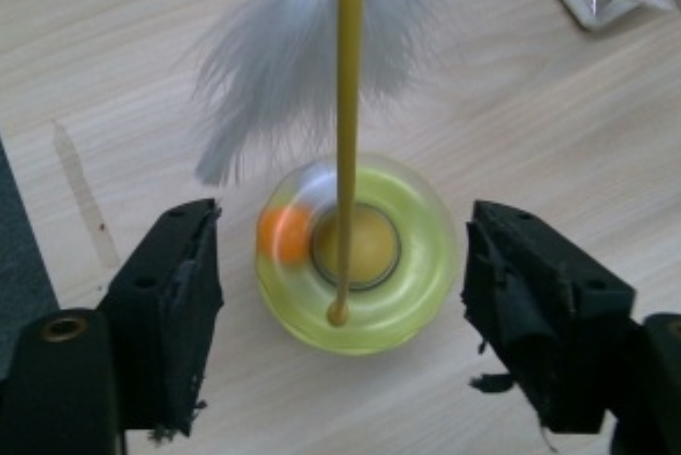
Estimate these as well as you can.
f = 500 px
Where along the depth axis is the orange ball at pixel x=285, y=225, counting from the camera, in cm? 21.3 centimeters
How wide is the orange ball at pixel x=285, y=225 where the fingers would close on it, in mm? 23 millimeters
